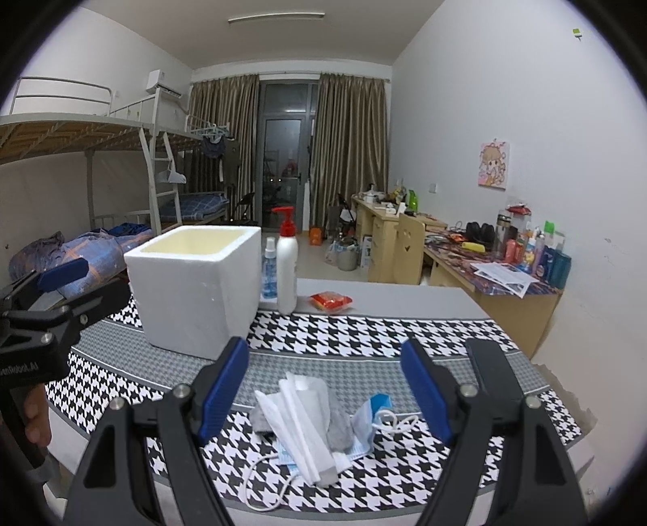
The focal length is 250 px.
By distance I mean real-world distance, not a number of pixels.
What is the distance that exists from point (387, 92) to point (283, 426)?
4.399 m

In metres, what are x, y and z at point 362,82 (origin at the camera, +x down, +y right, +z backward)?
(-3.075, 0.611, -3.042)

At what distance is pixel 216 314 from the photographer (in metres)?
0.295

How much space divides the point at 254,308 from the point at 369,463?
0.315 meters

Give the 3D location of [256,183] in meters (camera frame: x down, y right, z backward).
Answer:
(-1.505, -1.118, -3.778)

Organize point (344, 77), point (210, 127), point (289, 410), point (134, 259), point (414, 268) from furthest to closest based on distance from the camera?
point (344, 77)
point (210, 127)
point (414, 268)
point (134, 259)
point (289, 410)

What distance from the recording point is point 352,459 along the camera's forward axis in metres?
0.207

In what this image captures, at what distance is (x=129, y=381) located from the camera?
250 mm

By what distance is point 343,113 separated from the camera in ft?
10.643

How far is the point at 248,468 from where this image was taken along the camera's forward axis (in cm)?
18.6

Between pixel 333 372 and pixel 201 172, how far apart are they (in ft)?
13.761

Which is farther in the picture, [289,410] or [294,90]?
[294,90]

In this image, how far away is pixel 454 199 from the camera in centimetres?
173.3

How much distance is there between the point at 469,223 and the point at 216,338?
1.377 metres

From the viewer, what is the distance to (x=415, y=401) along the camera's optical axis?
11.20 inches

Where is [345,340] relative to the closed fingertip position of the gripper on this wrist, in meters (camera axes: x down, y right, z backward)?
(0.073, 0.035, -0.281)

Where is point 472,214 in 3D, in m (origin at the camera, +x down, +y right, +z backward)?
(-0.434, 1.046, -1.493)

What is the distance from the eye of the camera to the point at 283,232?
17.00 inches

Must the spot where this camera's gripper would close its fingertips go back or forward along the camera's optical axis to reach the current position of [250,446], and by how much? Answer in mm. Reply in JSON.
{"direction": "forward", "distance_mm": 83}

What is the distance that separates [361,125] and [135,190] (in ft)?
11.160

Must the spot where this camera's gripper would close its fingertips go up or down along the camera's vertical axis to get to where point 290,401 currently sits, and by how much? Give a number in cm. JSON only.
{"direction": "down", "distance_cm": 9.1}

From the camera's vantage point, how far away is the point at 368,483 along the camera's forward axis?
179 millimetres

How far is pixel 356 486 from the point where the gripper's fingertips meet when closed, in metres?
0.179

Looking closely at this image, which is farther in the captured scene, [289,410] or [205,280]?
[205,280]

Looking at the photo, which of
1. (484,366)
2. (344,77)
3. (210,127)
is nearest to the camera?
(484,366)

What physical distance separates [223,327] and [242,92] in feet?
13.862

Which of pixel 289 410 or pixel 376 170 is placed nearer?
pixel 289 410
